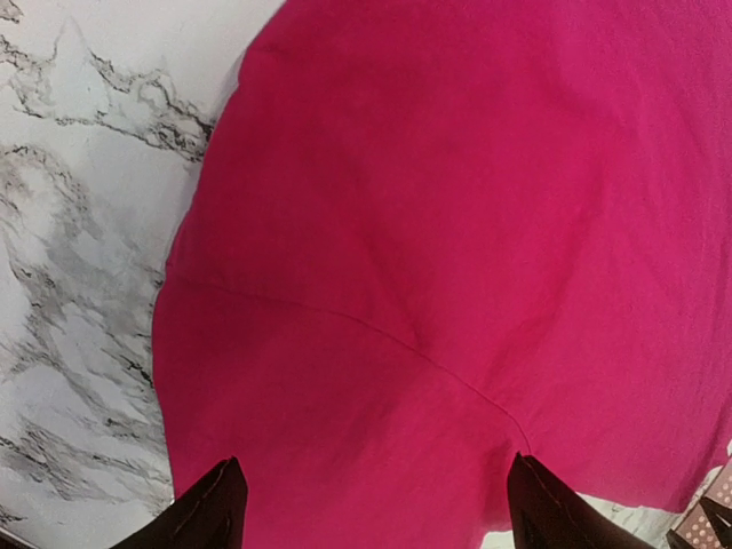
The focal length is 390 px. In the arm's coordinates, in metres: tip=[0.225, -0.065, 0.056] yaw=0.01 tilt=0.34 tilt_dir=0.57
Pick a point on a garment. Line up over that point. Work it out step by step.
Garment: at (448, 263)
Going straight down, the gripper lands at: (338, 392)
Error right in the picture ≈ 0.042 m
Error up in the picture ≈ 0.046 m
Picture right, in the arm's axes = (cos(yaw), sin(yaw)) = (cos(0.01), sin(0.01)) = (1.000, 0.010)
Picture up, in the arm's axes = (-sin(yaw), cos(yaw)) = (-0.010, 1.000)
Move = error right × picture right + error up × picture up = 0.042 × (1.000, 0.010) + 0.046 × (-0.010, 1.000) = (0.042, 0.046) m
Target = tip + move = (0.225, -0.065) + (0.042, 0.046) = (0.267, -0.019) m
Length of the move = √(0.042² + 0.046²) = 0.062 m
Lined up to begin with (within 0.02 m)? 0.062 ≥ 0.02, so no
